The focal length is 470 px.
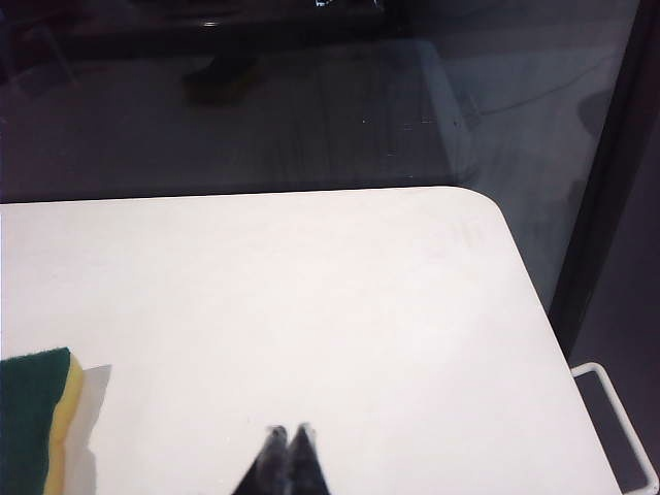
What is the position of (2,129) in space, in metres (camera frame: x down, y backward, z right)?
(-0.109, -0.440, -0.312)

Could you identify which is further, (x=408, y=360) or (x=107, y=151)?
(x=107, y=151)

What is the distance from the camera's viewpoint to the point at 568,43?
0.40m

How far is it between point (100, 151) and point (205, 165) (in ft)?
0.33

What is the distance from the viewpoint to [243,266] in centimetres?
38.1

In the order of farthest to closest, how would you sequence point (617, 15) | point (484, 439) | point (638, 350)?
point (638, 350) > point (617, 15) > point (484, 439)

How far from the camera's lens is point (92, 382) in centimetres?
30.3

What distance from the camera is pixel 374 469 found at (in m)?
0.25

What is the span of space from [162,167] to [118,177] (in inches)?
1.91

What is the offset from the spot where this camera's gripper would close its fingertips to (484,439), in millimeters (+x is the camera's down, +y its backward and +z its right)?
(68, -159, 89)

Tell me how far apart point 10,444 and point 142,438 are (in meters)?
0.07

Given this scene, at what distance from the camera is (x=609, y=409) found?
0.953 ft

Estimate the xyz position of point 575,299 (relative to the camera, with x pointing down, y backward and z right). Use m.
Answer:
(0.061, -0.535, 0.272)

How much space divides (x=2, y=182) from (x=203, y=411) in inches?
14.34

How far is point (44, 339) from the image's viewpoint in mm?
334

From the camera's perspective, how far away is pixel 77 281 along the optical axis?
38.1cm

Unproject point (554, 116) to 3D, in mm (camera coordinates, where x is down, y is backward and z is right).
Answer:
(-122, -442, 205)

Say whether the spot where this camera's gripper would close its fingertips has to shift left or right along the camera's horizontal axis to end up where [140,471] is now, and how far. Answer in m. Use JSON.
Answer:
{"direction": "left", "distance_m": 0.097}

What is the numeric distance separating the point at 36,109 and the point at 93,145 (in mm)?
54

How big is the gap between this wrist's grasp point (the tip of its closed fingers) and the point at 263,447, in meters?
0.18

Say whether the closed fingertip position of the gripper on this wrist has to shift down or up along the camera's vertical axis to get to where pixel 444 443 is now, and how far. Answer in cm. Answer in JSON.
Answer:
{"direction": "down", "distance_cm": 7.0}

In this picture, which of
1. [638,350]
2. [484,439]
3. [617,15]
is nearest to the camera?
[484,439]

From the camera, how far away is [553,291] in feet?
1.91

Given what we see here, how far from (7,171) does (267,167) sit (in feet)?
0.85

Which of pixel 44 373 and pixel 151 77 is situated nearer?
pixel 44 373

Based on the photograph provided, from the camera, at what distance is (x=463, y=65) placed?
16.17 inches
